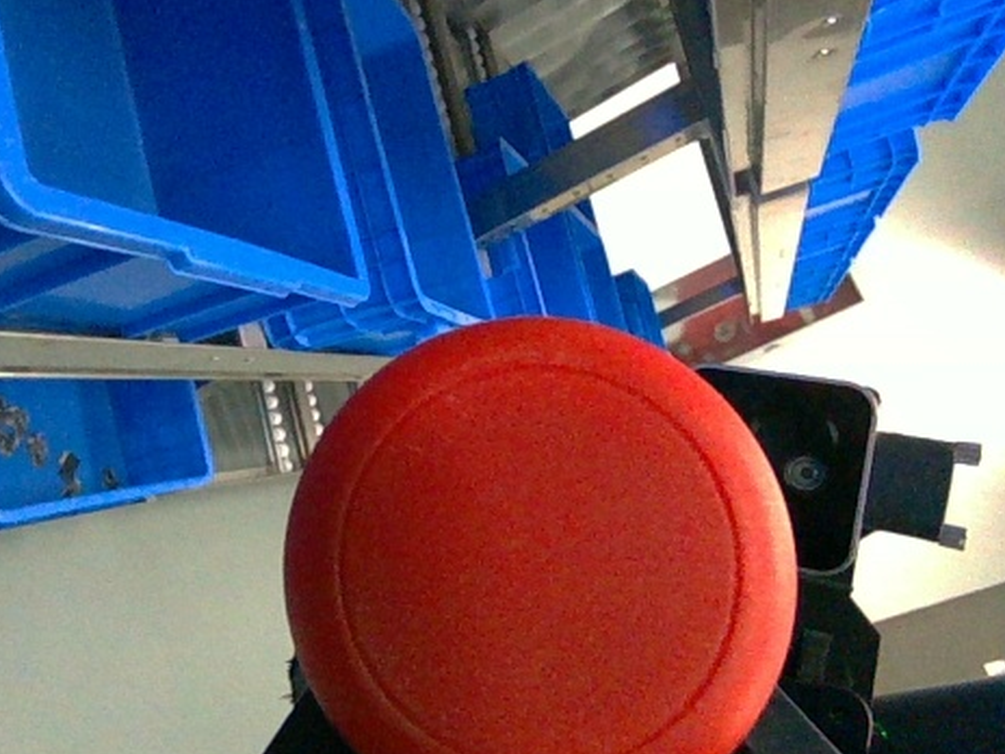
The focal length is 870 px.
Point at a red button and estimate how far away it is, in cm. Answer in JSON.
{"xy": [540, 570], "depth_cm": 6.4}
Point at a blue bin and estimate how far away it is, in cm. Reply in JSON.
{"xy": [146, 180], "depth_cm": 67.7}
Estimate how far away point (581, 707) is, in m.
0.06
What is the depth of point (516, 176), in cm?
103.1
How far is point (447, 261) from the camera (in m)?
1.00
